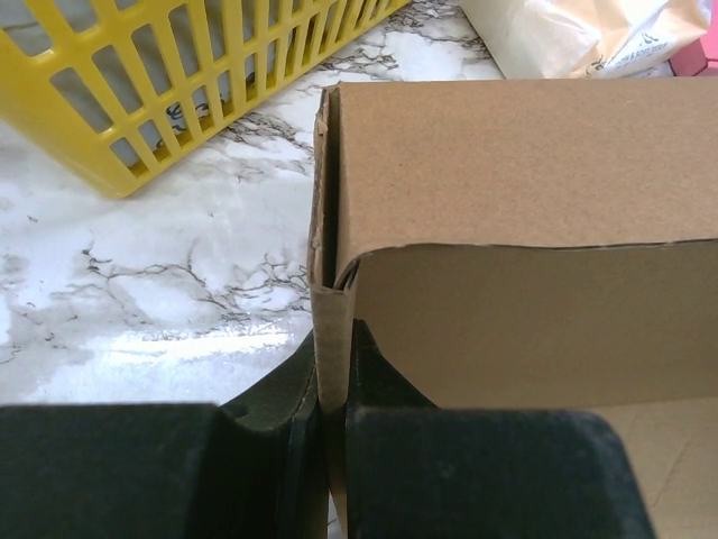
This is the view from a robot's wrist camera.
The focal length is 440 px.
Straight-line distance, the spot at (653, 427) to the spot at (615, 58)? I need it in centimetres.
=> 22.5
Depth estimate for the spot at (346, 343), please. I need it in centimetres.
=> 8.4
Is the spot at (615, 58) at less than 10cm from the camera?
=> No.
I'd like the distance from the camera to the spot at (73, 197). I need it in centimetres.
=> 23.7
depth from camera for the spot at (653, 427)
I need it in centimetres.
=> 24.4
